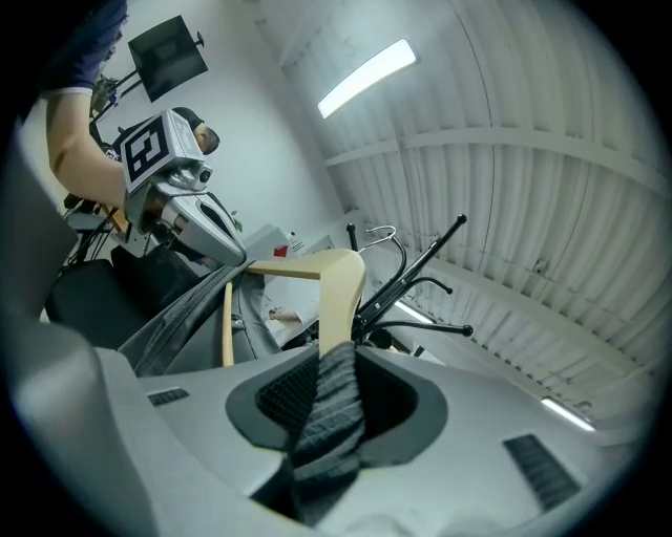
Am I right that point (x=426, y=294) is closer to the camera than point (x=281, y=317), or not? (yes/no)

No.

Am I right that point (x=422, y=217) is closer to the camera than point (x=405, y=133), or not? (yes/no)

No.

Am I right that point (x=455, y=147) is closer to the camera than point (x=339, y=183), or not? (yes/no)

Yes.

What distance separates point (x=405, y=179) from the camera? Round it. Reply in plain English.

Seen from the camera, point (x=405, y=179) lies at a depth of 1.5 m.

